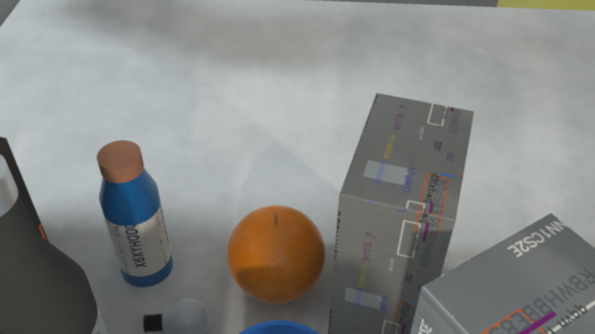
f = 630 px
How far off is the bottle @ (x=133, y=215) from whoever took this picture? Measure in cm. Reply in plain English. That's 44.8 centimetres.
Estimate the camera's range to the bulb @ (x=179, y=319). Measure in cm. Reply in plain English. Close to 45.2 centimetres.
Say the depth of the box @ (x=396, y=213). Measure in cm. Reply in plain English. 34.8 centimetres or so.
